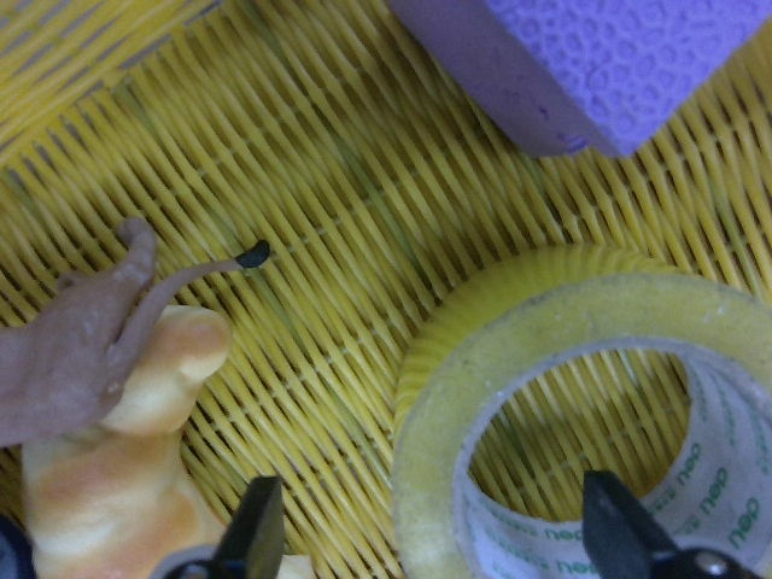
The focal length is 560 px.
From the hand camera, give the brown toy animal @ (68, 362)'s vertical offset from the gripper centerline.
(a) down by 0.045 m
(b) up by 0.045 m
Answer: (b)
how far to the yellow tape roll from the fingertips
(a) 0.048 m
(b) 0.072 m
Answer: (b)
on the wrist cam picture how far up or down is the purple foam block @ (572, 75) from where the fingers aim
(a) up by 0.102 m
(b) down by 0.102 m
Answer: (a)
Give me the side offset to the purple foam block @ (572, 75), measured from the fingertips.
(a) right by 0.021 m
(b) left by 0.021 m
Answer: (a)
